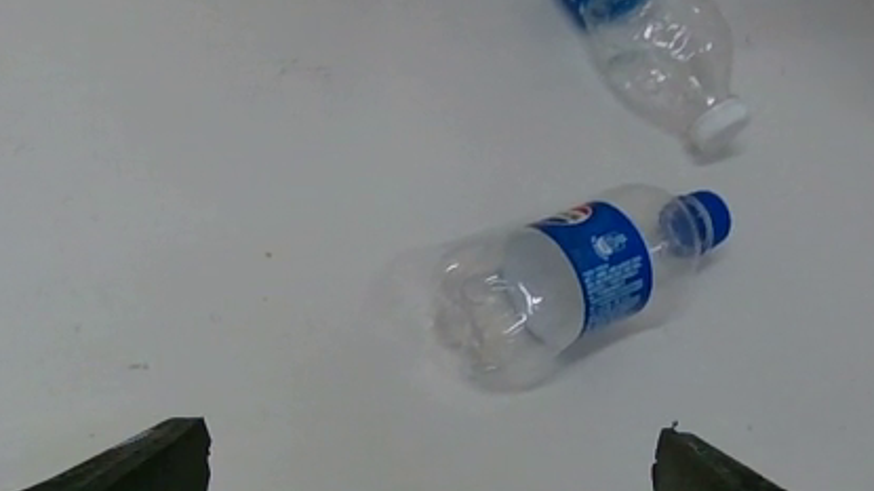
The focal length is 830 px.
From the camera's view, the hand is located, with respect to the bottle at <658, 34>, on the left.
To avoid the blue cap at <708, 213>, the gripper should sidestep left.
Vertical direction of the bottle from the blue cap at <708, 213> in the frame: up
